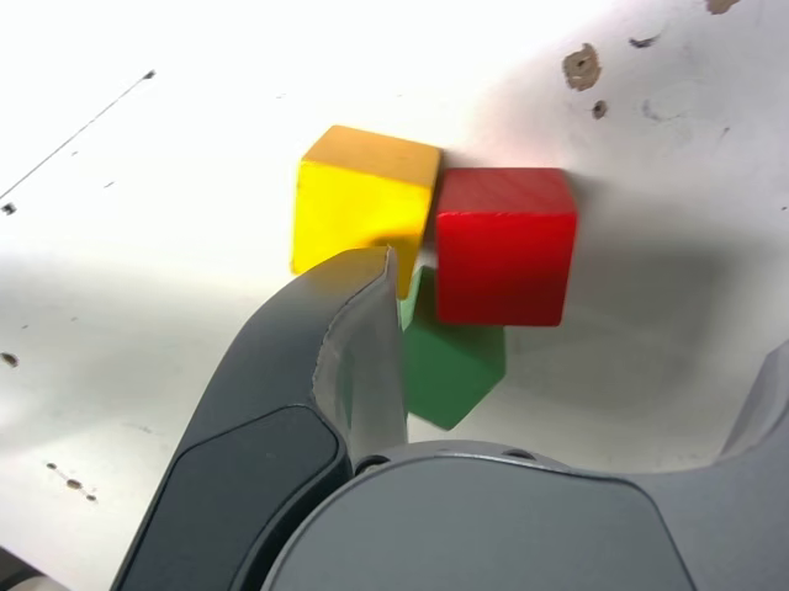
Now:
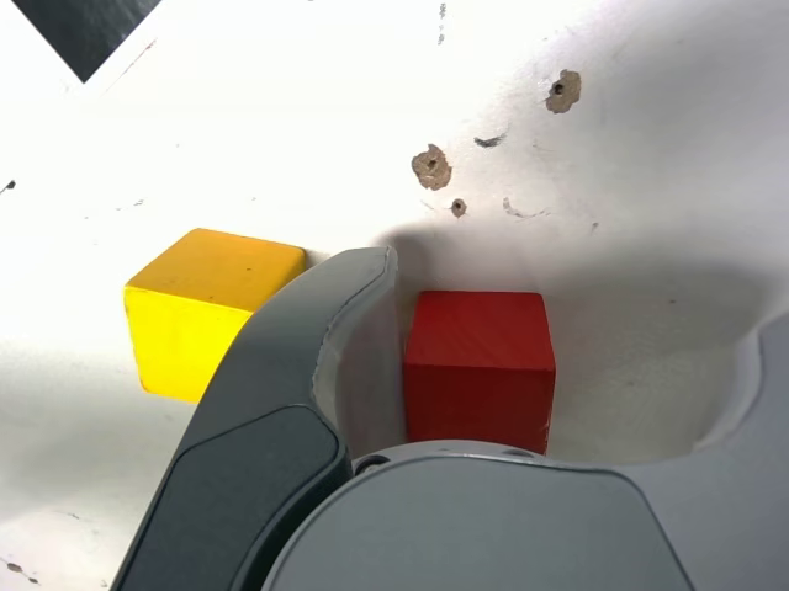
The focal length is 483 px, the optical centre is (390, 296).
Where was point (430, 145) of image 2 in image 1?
[585, 45]
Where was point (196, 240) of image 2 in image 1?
[341, 134]
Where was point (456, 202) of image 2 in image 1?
[598, 104]
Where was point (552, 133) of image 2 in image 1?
[707, 35]
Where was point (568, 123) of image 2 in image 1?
[726, 26]
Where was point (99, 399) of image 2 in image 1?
[196, 305]
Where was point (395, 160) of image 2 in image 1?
[548, 59]
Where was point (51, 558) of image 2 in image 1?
[113, 474]
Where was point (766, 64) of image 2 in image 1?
out of view
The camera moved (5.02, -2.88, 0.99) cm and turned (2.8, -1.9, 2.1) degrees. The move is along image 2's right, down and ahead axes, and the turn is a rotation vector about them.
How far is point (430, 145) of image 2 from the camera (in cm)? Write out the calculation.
Match in image 1: (585, 45)
Lens distortion: small
Corrected for the turn = (585, 45) rotated by (-2.8, 1.9, -2.1) degrees = (590, 64)
Parallax in x = 590 - 430 = 160 px
Pixels from centre = 590 - 390 = 200 px
Depth = (focal length * move right - pixels from centre * move ahead) / parallax = (483 * 5.02 - 200 * 0.99) / 160 = (2424.66 - 198) / 160 = 2226.66 / 160 = 13.9 cm
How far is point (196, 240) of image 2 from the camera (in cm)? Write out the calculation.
Match in image 1: (341, 134)
Lens distortion: small
Corrected for the turn = (341, 134) rotated by (-2.8, 1.9, -2.1) degrees = (352, 162)
Parallax in x = 352 - 196 = 156 px
Pixels from centre = 352 - 390 = -38 px
Depth = (focal length * move right - pixels from centre * move ahead) / parallax = (483 * 5.02 - (-38) * 0.99) / 156 = (2424.66 - (-37.62)) / 156 = 2462.28 / 156 = 15.8 cm
